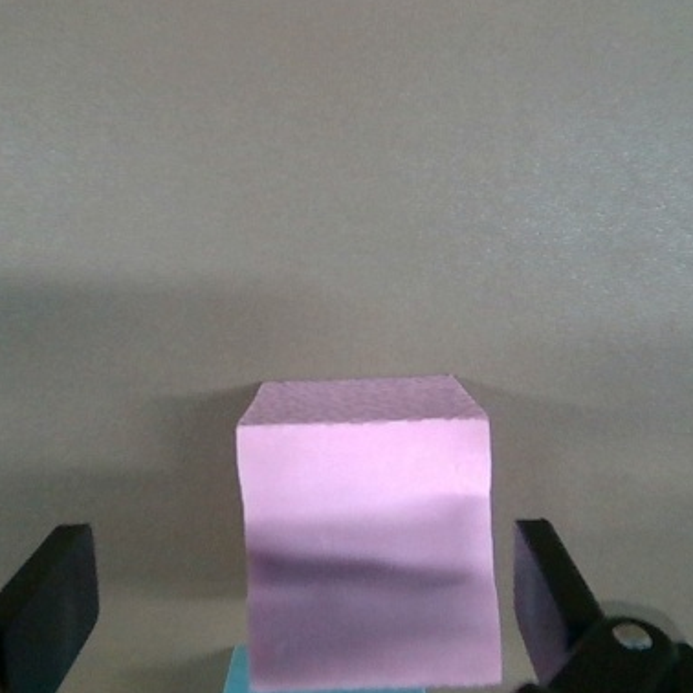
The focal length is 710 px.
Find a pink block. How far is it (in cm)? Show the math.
Pixel: (363, 536)
Opposite edges: (246, 540), (491, 528)
Apparent size = √((491 − 246)² + (540 − 528)²) = 245 px
Actual size ≈ 5.5 cm
Distance = focal length × actual size / apparent size = 710 × 5.5 / 245 = 15.9 cm
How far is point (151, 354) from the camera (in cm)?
22.0
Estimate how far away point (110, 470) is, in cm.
21.9
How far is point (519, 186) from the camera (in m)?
0.221
